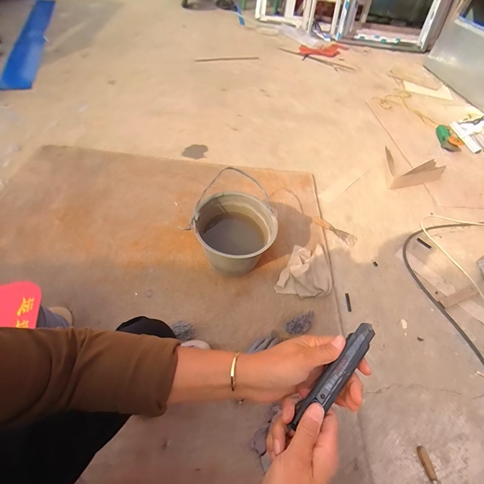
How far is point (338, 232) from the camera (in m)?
1.172
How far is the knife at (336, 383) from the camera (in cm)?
31.8
